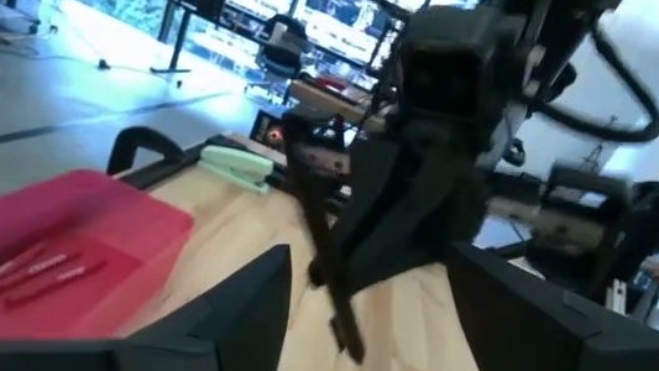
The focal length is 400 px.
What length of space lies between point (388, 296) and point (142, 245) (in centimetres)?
31.2

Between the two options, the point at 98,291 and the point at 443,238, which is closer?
the point at 443,238

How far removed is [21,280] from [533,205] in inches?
14.66

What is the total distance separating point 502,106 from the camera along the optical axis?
19.6 centimetres

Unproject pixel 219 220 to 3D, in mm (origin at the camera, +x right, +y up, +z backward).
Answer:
(-146, -47, -532)

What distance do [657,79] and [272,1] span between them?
3853mm

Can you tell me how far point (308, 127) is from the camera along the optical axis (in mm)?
247

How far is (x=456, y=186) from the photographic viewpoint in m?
0.183

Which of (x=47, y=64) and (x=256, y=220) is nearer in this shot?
(x=256, y=220)

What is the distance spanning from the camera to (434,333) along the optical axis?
49.9 cm

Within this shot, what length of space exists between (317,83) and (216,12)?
2197mm

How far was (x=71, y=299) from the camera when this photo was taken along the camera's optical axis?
324mm

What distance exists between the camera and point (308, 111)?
248 mm

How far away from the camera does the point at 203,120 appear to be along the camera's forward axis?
10.707ft

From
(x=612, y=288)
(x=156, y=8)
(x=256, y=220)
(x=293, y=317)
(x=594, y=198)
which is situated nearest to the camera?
(x=594, y=198)

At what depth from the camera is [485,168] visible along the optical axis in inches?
7.74

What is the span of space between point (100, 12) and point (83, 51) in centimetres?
119.3

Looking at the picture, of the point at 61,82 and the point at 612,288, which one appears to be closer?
the point at 612,288

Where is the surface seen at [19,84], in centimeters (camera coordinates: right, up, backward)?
(-198.8, 64.6, -255.9)

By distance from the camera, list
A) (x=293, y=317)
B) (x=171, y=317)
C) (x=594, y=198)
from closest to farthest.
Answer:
(x=171, y=317), (x=594, y=198), (x=293, y=317)

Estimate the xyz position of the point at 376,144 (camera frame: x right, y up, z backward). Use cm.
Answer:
(2.4, 2.1, -20.7)

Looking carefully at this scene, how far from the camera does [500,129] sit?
0.207 metres
